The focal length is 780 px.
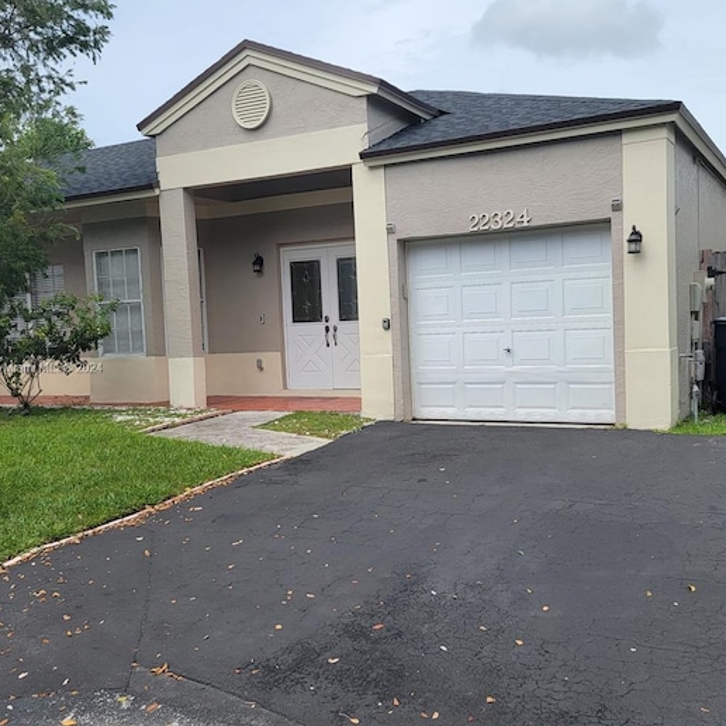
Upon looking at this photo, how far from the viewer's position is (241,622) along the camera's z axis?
13.6 feet

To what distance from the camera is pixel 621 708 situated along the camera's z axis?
10.1ft

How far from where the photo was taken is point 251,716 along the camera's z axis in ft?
10.5

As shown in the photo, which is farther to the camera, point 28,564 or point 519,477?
point 519,477

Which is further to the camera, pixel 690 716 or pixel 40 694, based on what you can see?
pixel 40 694

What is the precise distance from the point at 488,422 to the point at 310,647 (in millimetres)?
6138

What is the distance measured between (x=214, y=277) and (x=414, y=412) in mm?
4942

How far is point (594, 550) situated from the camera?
4835 mm

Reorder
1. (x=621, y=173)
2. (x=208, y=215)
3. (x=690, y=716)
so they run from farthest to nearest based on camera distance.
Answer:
(x=208, y=215), (x=621, y=173), (x=690, y=716)

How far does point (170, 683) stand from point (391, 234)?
7.18 meters

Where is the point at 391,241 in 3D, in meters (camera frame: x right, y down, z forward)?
(0.37, -1.54, 9.92)

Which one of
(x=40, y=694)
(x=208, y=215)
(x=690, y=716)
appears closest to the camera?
(x=690, y=716)

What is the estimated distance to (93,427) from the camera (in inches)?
384

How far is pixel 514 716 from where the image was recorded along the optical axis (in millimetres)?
3064

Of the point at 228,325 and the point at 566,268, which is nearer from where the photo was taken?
the point at 566,268

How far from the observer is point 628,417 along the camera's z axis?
876cm

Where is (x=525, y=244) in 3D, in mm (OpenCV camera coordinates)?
(1939, -1418, 9335)

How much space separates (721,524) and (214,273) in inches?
387

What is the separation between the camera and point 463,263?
9.71 meters

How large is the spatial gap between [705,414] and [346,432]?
4.39 metres

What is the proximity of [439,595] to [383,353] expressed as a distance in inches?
233

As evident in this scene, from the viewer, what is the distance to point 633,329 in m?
8.62

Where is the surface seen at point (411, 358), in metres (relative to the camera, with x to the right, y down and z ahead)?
(0.63, -0.06, 10.08)
